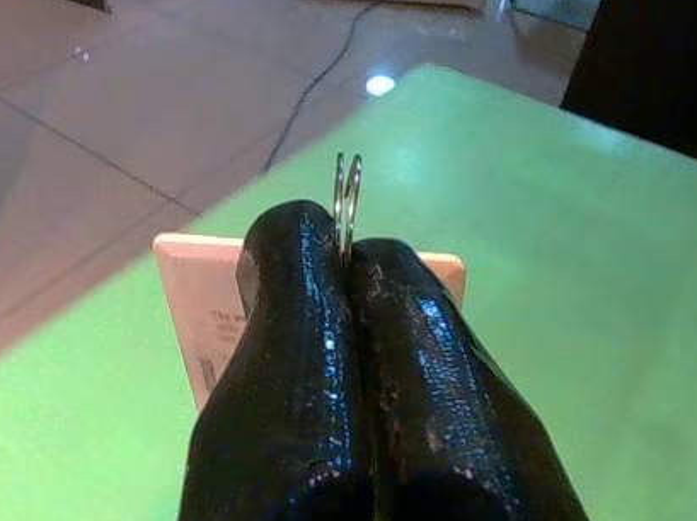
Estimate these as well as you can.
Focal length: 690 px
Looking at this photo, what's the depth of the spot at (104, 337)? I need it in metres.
0.306 m
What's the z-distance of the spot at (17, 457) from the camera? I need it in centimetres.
26.0 cm
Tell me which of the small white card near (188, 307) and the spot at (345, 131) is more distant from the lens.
the spot at (345, 131)
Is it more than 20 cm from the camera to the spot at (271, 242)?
no
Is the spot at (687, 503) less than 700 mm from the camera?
yes
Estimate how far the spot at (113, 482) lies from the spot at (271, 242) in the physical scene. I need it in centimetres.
20.6 cm
